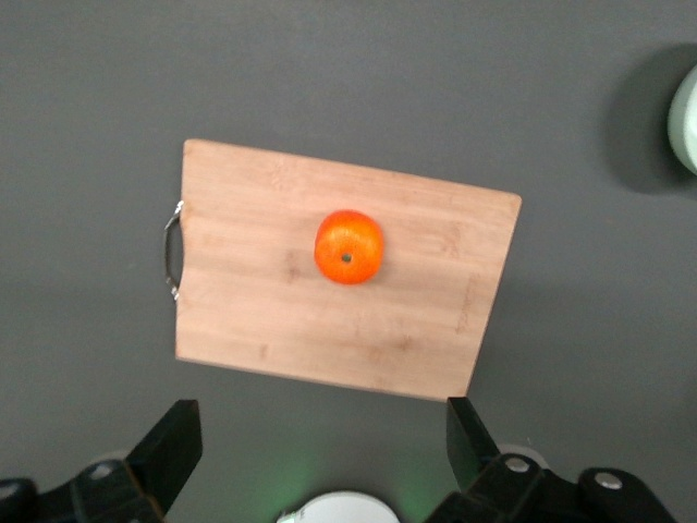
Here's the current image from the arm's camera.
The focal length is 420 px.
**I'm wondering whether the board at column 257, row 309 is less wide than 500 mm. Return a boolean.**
true

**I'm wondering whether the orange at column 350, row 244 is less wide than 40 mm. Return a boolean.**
false

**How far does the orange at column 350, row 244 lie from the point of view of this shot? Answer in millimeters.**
Seen from the camera, the orange at column 350, row 244 lies at a depth of 371 mm.

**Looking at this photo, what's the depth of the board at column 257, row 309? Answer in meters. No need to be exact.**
From where the picture was taken, the board at column 257, row 309 is about 0.45 m away.

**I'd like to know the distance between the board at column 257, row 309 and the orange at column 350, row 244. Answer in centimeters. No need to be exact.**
The estimated distance from the orange at column 350, row 244 to the board at column 257, row 309 is 14 cm.

